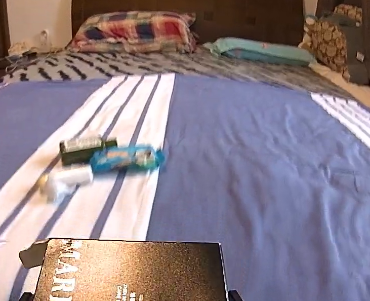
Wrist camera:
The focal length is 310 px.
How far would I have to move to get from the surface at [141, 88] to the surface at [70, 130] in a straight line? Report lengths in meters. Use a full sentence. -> The 3D distance between the surface at [141, 88] and the surface at [70, 130] comes to 0.341 meters.
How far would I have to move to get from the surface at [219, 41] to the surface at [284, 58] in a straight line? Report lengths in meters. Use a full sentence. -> The 3D distance between the surface at [219, 41] and the surface at [284, 58] comes to 0.357 meters.
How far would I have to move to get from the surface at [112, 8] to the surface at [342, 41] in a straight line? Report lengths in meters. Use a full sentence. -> The 3D distance between the surface at [112, 8] and the surface at [342, 41] comes to 1.387 meters.
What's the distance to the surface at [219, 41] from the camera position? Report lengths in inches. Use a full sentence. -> The distance from the camera to the surface at [219, 41] is 65.0 inches.
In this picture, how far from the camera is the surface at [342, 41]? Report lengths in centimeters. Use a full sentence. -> The depth of the surface at [342, 41] is 149.8 centimeters.
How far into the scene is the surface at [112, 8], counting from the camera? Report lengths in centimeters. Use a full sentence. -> The range from the camera to the surface at [112, 8] is 186.4 centimeters.
